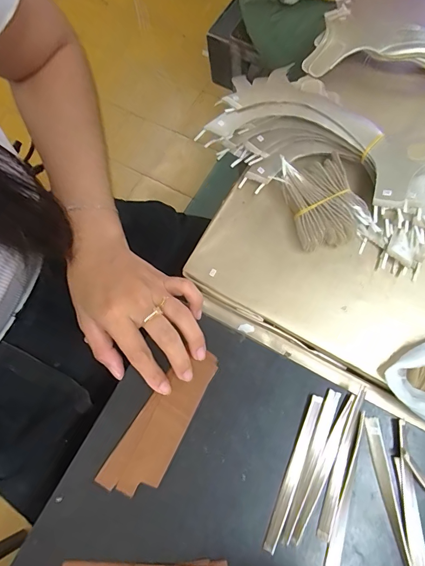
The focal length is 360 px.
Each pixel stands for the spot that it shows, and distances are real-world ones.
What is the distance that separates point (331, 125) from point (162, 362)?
283 millimetres

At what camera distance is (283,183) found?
14.14 inches

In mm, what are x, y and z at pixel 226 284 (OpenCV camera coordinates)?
(16, 2, 364)

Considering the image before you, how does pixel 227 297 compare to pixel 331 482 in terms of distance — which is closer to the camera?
pixel 331 482

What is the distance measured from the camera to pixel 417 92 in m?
0.412

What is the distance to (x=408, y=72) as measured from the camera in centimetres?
41.1

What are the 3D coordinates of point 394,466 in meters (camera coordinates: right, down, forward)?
(0.150, 0.151, 0.278)

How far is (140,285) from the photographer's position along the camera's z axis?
31.7 cm

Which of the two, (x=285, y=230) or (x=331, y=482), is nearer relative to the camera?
(x=331, y=482)

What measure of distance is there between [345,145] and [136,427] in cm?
33.4

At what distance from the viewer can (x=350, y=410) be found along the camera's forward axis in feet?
0.968

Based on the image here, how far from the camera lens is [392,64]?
1.345 feet

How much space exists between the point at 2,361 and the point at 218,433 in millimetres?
222

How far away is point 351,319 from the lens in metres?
0.343

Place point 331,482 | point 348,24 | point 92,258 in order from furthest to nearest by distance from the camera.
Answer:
point 348,24
point 92,258
point 331,482

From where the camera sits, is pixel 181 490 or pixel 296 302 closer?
pixel 181 490

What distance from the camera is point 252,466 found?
0.964 ft

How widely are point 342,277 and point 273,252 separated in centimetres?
7.3

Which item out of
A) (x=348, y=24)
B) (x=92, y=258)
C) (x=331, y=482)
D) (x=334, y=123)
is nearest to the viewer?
(x=331, y=482)

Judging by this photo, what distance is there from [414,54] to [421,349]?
324 mm

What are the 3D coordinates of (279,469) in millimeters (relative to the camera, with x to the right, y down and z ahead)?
(56, 154, 290)

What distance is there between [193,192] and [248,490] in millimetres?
1107

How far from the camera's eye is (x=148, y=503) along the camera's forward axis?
0.980 feet
